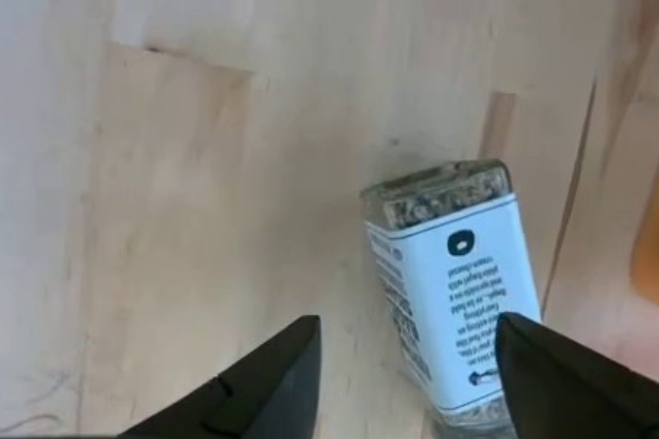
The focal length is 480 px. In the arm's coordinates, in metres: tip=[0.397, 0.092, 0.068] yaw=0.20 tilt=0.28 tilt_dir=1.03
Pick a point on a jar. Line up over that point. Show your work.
Jar: at (452, 328)
Going straight down, the gripper lands at: (364, 275)
Gap right in the picture: about 0.022 m
Gap up in the picture: about -0.009 m
Picture right, in the arm's axes = (cos(yaw), sin(yaw)) = (cos(0.20), sin(0.20)) = (0.980, 0.199)
Picture up, in the arm's axes = (-sin(yaw), cos(yaw)) = (-0.199, 0.980)
Move = gap right * picture right + gap up * picture up = 0.022 * (0.980, 0.199) + (-0.009) * (-0.199, 0.980) = (0.023, -0.004) m
Goal = tip + move = (0.397, 0.092) + (0.023, -0.004) = (0.420, 0.088) m
Length of the move = sqrt(0.023^2 + (-0.004)^2) = 0.023 m
Lined up before the move (within 0.02 m)? 0.023 >= 0.02, so no
